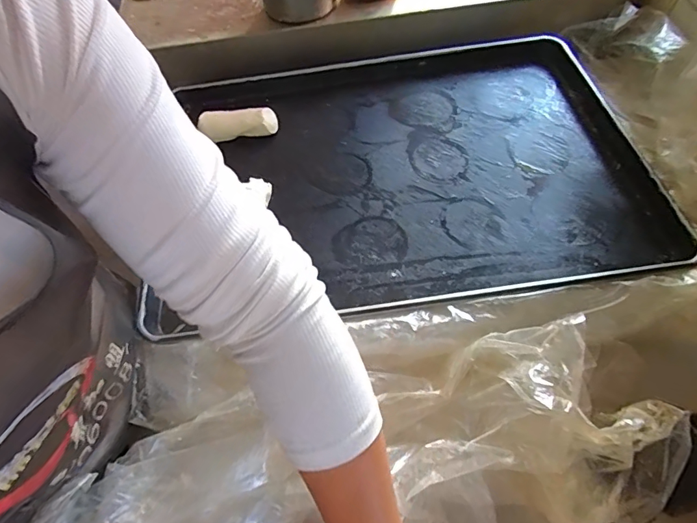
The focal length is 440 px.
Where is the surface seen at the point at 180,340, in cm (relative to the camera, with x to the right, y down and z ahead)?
(-16.8, 7.9, 43.9)

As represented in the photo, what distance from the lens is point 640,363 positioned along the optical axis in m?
0.450

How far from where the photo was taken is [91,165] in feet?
0.693

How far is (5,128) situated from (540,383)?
16.24 inches

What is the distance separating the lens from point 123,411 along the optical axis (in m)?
0.410

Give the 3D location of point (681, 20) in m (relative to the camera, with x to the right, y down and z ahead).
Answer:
(0.483, -0.351, 0.642)

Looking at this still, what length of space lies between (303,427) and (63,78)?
0.244m

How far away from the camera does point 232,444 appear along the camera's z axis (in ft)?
1.332

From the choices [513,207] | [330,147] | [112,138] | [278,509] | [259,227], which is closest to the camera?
[112,138]

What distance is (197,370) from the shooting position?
0.430 metres

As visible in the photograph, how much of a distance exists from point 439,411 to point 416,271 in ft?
0.489

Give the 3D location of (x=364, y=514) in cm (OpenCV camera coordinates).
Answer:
(1.0, 17.7, 31.9)

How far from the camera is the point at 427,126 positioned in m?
0.607

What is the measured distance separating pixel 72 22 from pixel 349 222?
37.8cm

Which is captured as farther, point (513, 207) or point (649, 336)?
point (513, 207)

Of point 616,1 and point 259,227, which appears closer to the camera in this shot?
point 259,227

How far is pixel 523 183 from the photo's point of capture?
22.02 inches

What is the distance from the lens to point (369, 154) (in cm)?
58.9

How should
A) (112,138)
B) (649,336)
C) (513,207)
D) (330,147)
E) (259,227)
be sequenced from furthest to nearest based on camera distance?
(330,147) > (513,207) > (649,336) > (259,227) > (112,138)

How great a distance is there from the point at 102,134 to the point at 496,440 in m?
0.396

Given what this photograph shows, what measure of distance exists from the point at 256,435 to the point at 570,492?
0.911 feet

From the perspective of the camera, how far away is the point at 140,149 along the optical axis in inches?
8.68

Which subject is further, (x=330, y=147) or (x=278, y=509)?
(x=330, y=147)
